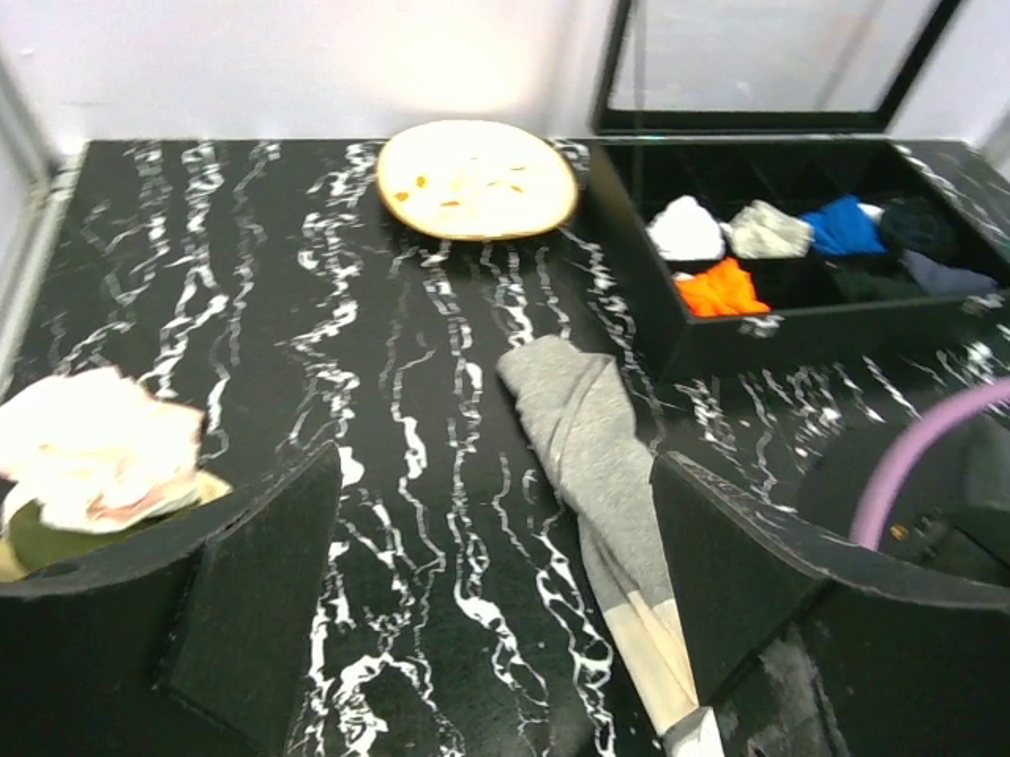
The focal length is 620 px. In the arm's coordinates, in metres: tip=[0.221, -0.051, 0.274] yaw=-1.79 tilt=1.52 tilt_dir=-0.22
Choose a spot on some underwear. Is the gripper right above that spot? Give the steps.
Underwear: pixel (587, 434)
Spot straight below the gripper: (450, 691)
Gap right in the image ≈ 0.089 m
Gap up in the image ≈ 0.171 m
Image right, in the arm's axes = (cos(yaw), sin(yaw)) = (cos(-1.79), sin(-1.79)) = (-0.217, -0.976)
Image up, in the arm's axes = (-sin(yaw), cos(yaw)) = (0.976, -0.217)
Move = gap right × image right + gap up × image up = 0.089 × (-0.217, -0.976) + 0.171 × (0.976, -0.217) = (0.148, -0.124) m
Goal = tip + move = (0.221, -0.051) + (0.148, -0.124) = (0.369, -0.175) m
Length of the move = √(0.148² + (-0.124)²) = 0.193 m
Lined up (within 0.02 m)? 0.193 ≥ 0.02, so no
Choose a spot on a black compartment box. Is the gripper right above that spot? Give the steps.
Black compartment box: pixel (789, 316)
Spot straight below the gripper: (450, 691)
Gap right in the image ≈ 0.246 m
Gap up in the image ≈ 0.262 m
Image right, in the arm's axes = (cos(yaw), sin(yaw)) = (cos(-1.79), sin(-1.79)) = (-0.217, -0.976)
Image up, in the arm's axes = (-sin(yaw), cos(yaw)) = (0.976, -0.217)
Move = gap right × image right + gap up × image up = 0.246 × (-0.217, -0.976) + 0.262 × (0.976, -0.217) = (0.202, -0.297) m
Goal = tip + move = (0.221, -0.051) + (0.202, -0.297) = (0.423, -0.348) m
Length of the move = √(0.202² + (-0.297)²) = 0.359 m
Lined up (within 0.02 m)? 0.359 ≥ 0.02, so no
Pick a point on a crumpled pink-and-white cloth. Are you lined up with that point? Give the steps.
Crumpled pink-and-white cloth: pixel (95, 450)
Spot straight below the gripper: (450, 691)
Gap right in the image ≈ -0.216 m
Gap up in the image ≈ 0.107 m
Image right, in the arm's axes = (cos(yaw), sin(yaw)) = (cos(-1.79), sin(-1.79)) = (-0.217, -0.976)
Image up, in the arm's axes = (-sin(yaw), cos(yaw)) = (0.976, -0.217)
Move = gap right × image right + gap up × image up = -0.216 × (-0.217, -0.976) + 0.107 × (0.976, -0.217) = (0.151, 0.188) m
Goal = tip + move = (0.221, -0.051) + (0.151, 0.188) = (0.372, 0.137) m
Length of the move = √(0.151² + 0.188²) = 0.241 m
Lined up (within 0.02 m)? 0.241 ≥ 0.02, so no
